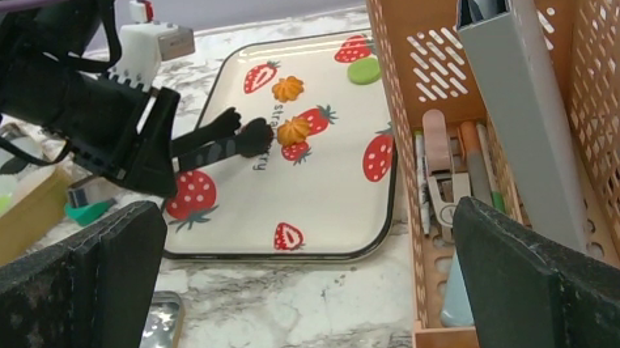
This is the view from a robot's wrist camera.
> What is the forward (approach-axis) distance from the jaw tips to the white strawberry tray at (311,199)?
22.7 centimetres.
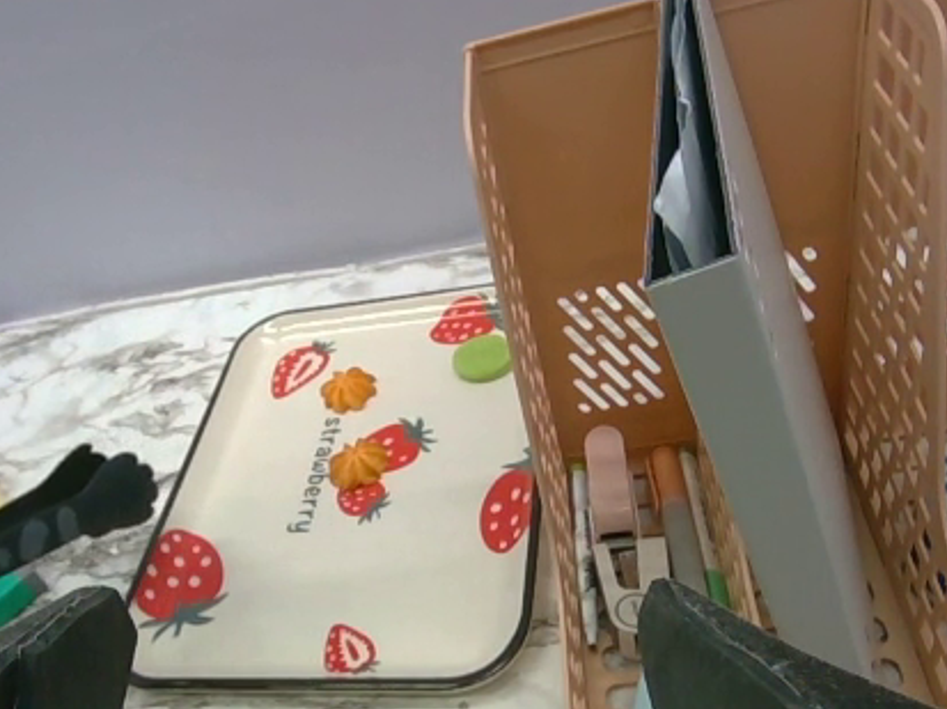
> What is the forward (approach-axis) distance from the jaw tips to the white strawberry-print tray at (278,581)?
24.4 centimetres.
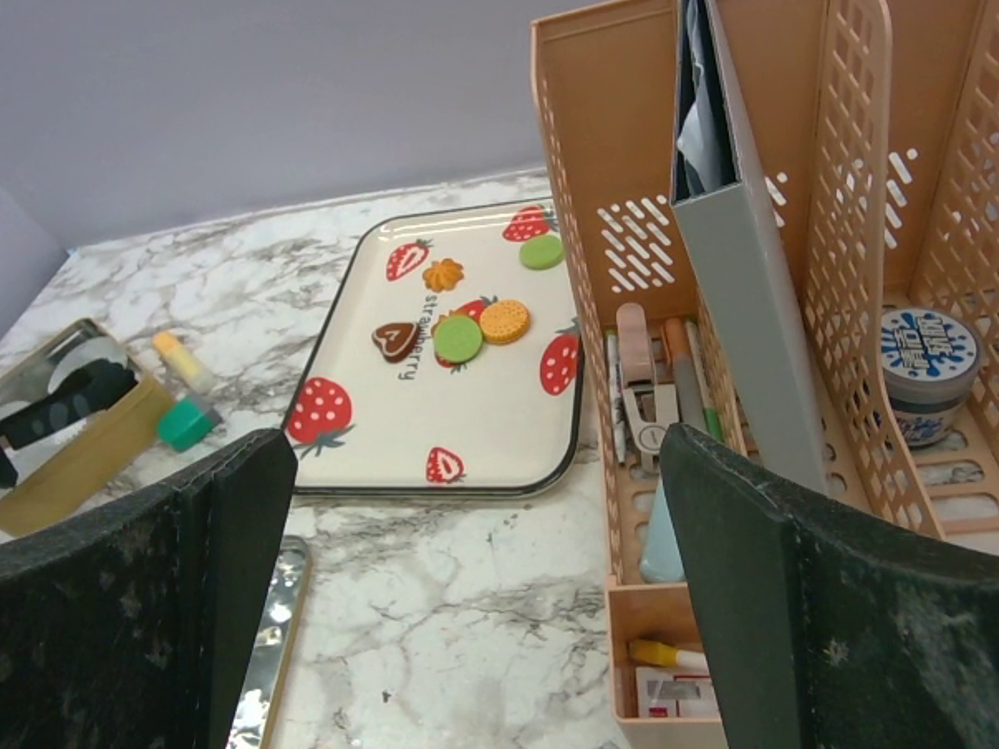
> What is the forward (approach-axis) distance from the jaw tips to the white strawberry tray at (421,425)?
23.1 centimetres.
